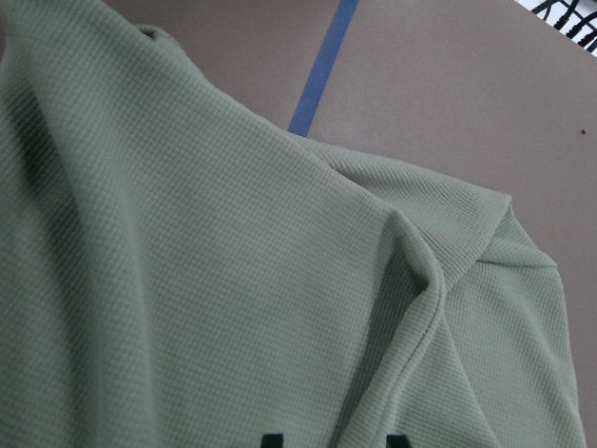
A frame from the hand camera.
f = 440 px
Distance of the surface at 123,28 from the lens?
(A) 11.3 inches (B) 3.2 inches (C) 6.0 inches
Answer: C
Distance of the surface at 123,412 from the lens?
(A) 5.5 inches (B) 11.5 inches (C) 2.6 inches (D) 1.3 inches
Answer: A
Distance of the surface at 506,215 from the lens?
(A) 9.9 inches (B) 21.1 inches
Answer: A
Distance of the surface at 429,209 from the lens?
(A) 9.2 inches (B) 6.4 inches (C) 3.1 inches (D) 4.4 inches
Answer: A
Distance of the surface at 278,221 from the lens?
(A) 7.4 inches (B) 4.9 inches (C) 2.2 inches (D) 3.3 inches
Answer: A
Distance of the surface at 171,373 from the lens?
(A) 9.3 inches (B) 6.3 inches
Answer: B
